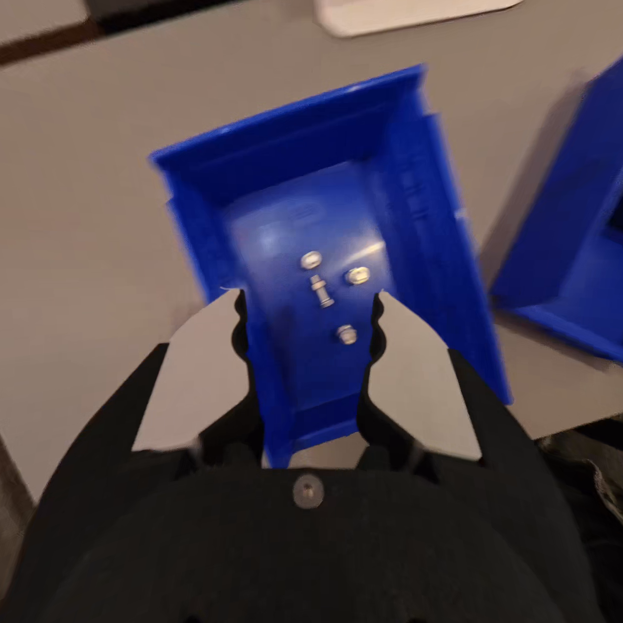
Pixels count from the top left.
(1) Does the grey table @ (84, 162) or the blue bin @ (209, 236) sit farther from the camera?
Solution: The grey table is farther.
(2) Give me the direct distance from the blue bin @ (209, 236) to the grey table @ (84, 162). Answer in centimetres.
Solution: The distance is about 17.7 centimetres.
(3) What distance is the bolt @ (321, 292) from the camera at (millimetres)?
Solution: It's about 296 millimetres away.
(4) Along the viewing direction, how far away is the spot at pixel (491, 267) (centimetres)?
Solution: Roughly 31.6 centimetres.
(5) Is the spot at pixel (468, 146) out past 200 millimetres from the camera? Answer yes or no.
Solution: yes
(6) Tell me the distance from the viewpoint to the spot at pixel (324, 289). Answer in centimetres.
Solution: Its depth is about 30.0 centimetres.
